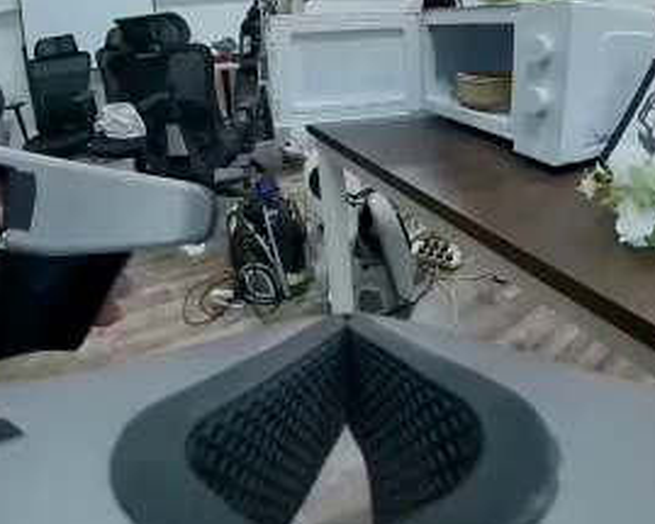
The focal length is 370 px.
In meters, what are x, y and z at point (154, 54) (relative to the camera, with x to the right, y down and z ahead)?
(-0.769, -0.833, 1.333)

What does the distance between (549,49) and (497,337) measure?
1109 millimetres

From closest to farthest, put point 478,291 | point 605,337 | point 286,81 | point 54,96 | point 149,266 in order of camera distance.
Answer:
point 605,337 < point 286,81 < point 478,291 < point 149,266 < point 54,96

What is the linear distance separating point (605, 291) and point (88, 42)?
3.859 m

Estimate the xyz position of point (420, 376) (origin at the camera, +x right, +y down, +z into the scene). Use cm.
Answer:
(2.1, 2.8, 8.8)

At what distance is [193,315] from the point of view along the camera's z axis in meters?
1.495

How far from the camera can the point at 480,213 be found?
43.6 cm

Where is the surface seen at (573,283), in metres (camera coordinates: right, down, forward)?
(0.235, 0.034, 0.324)

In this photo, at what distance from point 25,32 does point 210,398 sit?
4.023m

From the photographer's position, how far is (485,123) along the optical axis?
2.063 ft

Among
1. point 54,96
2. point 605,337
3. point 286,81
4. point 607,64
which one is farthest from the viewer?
point 54,96

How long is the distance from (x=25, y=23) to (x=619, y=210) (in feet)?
13.533

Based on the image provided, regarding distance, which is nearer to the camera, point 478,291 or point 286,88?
point 286,88

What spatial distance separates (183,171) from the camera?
5.606ft

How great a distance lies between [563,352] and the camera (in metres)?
1.190

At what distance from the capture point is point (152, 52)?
1.325 metres

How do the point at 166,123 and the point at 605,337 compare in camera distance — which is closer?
the point at 605,337

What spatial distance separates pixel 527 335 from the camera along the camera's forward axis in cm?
128.0

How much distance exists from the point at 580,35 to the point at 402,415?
533 mm

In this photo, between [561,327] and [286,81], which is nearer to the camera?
[286,81]

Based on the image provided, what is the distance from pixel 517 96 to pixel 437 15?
0.297m

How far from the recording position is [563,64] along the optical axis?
39.0 cm

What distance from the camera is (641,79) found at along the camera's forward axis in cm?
43.8
